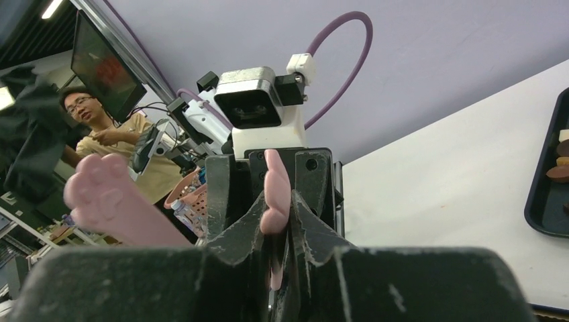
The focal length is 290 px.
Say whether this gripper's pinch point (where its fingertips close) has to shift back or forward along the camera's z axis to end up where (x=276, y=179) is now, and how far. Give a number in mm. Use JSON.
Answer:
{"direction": "back", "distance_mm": 46}

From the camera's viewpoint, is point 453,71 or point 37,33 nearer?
point 453,71

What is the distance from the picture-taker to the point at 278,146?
0.222 metres

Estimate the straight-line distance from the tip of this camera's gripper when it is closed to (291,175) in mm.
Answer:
52

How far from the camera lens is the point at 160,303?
0.101 feet

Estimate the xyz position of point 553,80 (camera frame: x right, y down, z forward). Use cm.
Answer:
(55.6, -16.8, 59.1)

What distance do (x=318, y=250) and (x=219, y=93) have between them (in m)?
0.155

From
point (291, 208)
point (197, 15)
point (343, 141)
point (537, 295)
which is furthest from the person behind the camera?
point (343, 141)

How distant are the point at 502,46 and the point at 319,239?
31.38 inches

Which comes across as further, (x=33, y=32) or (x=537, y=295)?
(x=33, y=32)

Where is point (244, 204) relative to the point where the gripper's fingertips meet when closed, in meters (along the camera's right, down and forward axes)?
(-0.027, 0.015, 0.068)

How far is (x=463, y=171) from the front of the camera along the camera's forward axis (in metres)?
0.557

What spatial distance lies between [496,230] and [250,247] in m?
0.494

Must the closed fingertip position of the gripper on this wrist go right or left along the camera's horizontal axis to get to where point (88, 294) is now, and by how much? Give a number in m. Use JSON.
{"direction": "left", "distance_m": 0.020}

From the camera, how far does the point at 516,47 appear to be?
0.645 meters

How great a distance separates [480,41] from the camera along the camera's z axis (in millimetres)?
650

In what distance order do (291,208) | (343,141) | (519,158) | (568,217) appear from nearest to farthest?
(291,208), (568,217), (519,158), (343,141)

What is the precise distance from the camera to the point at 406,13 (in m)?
0.641

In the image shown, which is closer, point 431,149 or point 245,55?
point 431,149

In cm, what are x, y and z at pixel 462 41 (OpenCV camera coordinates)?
(40.9, -27.4, 65.5)

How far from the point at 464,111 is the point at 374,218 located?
35.1cm

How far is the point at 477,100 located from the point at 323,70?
0.392m

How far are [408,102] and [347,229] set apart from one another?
1.220ft

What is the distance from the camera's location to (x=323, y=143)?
2.817 feet

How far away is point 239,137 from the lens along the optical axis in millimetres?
231

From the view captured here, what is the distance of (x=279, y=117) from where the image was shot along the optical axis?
0.694 ft

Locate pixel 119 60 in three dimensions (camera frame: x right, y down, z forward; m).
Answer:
(-0.382, -0.237, 0.674)
